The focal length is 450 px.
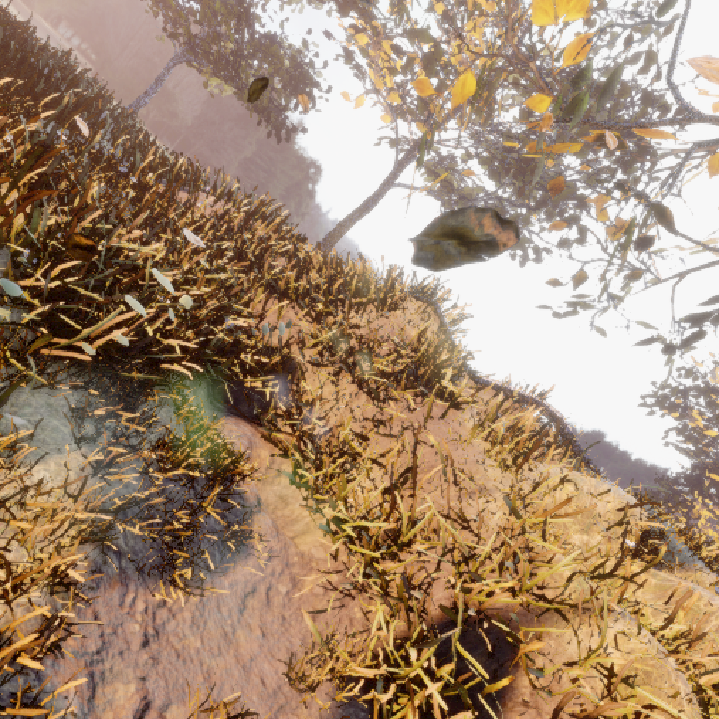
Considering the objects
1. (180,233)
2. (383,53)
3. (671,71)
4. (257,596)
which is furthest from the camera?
(383,53)

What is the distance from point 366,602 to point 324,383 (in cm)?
502

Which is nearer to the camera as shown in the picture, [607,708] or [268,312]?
[607,708]

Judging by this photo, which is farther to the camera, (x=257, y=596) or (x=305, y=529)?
(x=305, y=529)

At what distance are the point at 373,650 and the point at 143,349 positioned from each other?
573 centimetres

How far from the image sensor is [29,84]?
11.0 m

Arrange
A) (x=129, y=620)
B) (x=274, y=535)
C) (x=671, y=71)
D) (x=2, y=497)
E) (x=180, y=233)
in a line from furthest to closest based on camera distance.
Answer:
(x=180, y=233) > (x=671, y=71) > (x=274, y=535) > (x=129, y=620) > (x=2, y=497)

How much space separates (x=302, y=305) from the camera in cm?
1166

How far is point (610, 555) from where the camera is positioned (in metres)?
8.83

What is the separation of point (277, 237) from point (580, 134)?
2233cm

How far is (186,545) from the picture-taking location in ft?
17.9

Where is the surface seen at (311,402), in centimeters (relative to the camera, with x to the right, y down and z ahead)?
(-111, 97, 1006)

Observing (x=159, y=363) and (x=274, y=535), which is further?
(x=159, y=363)

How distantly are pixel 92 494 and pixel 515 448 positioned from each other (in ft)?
29.6

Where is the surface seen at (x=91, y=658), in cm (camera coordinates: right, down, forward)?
(-241, 269, 382)

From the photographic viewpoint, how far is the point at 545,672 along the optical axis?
5.67 m

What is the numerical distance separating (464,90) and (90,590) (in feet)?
35.8

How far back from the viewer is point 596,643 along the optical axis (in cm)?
630

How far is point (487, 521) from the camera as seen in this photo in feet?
25.8

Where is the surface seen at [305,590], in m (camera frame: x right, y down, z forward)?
(-0.79, 3.33, 6.36)

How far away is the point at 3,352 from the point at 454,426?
334 inches

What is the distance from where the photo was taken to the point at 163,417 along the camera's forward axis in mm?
6838

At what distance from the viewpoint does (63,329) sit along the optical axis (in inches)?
217
